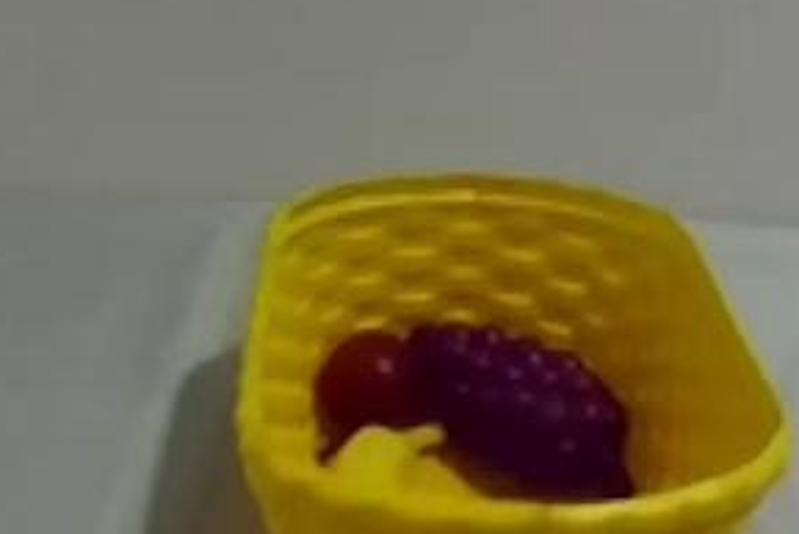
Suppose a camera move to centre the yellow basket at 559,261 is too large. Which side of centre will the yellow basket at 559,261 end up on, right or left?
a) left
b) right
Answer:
a
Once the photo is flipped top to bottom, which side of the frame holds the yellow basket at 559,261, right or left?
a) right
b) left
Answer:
a
